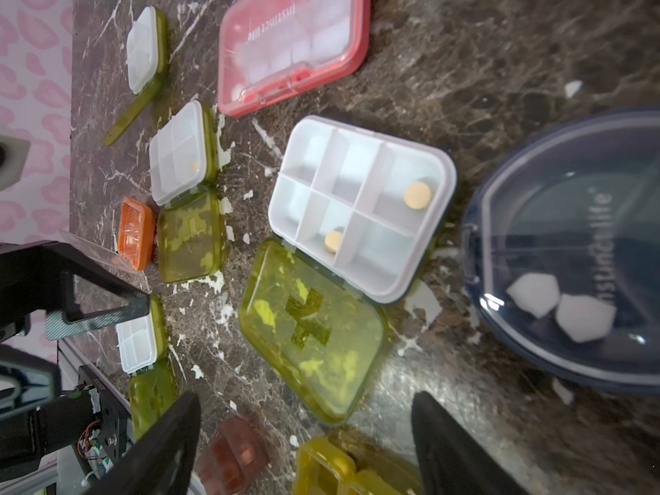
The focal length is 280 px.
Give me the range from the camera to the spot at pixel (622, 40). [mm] 101 millimeters
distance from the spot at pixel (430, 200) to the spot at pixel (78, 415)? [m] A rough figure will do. 0.51 meters
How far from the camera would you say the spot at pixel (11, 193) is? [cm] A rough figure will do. 50 centimeters
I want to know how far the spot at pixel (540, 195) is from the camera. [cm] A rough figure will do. 10 centimeters
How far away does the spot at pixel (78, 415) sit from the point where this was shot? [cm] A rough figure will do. 35 centimeters
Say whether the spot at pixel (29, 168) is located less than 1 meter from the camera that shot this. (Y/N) Y
